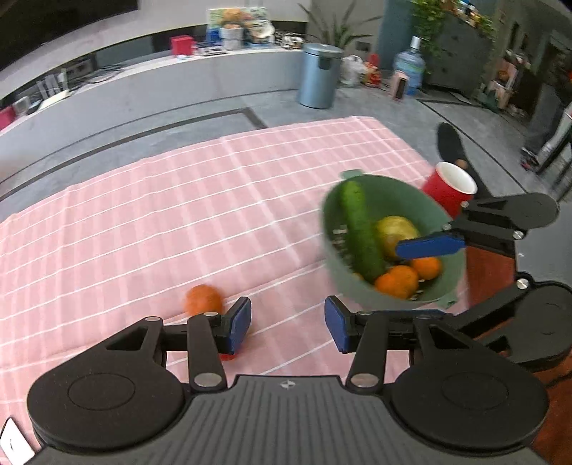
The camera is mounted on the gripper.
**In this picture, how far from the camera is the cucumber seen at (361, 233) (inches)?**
12.5in.

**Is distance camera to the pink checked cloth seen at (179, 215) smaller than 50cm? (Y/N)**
Y

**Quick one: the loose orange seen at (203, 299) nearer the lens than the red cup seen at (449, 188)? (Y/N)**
Y

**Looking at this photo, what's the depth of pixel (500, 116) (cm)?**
That's 254.8cm.

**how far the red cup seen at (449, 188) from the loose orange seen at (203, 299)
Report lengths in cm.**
I'd say 38.4cm.

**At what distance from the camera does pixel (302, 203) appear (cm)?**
Maybe 42.4cm.

